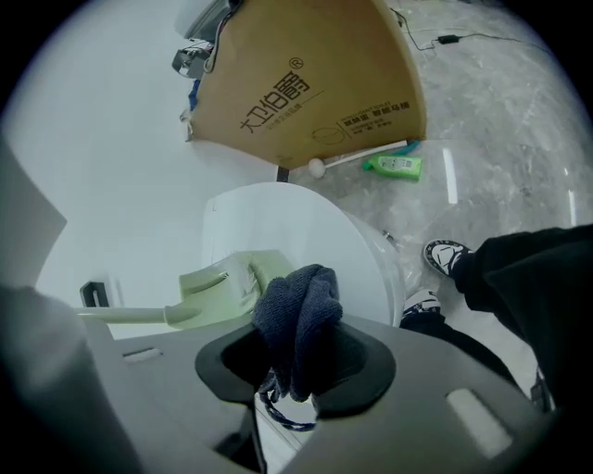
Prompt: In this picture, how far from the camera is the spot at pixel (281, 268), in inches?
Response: 5.9 in

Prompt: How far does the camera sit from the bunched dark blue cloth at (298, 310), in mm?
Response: 85 mm

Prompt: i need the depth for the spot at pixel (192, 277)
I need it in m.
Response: 0.136 m

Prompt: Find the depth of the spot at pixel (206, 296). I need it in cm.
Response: 12.7 cm

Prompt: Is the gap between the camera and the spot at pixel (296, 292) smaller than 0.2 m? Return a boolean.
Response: true

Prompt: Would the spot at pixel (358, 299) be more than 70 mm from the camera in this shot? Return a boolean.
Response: true

